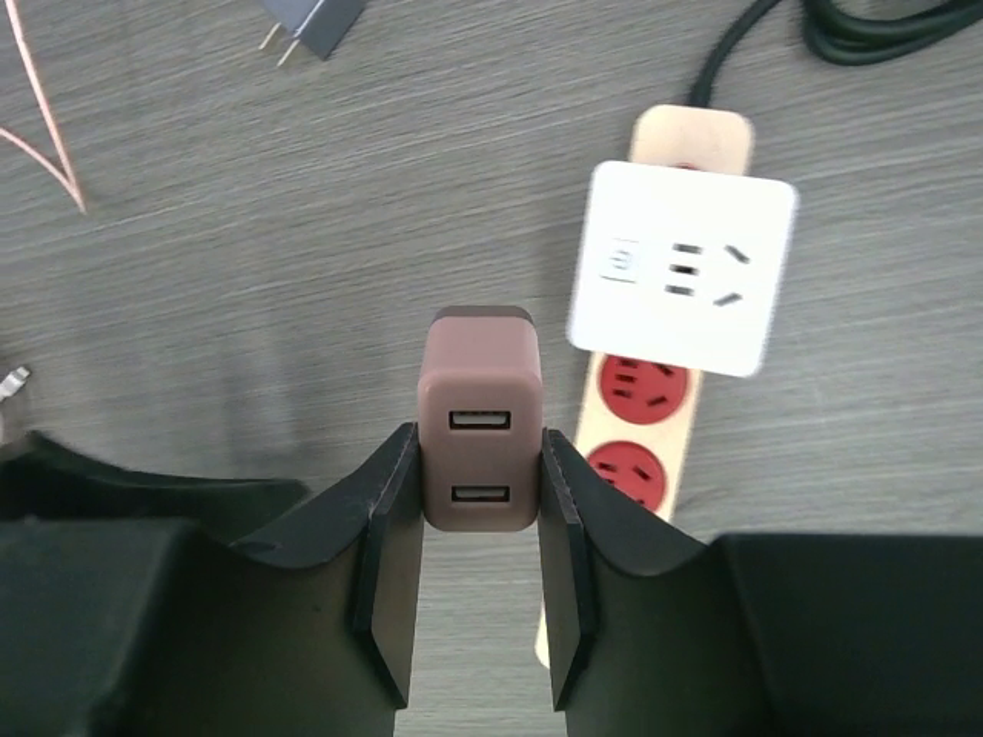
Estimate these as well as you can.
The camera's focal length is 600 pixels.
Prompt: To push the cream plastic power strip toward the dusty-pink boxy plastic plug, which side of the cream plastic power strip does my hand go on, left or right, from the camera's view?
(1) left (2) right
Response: (2) right

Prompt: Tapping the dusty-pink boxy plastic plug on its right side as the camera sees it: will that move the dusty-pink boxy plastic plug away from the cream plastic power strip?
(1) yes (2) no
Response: (1) yes

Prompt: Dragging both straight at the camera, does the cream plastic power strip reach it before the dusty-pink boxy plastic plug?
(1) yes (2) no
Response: (2) no

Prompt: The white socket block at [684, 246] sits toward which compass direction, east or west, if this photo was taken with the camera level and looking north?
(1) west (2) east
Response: (2) east

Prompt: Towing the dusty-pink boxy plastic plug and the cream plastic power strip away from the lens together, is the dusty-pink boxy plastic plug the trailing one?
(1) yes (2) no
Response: (1) yes

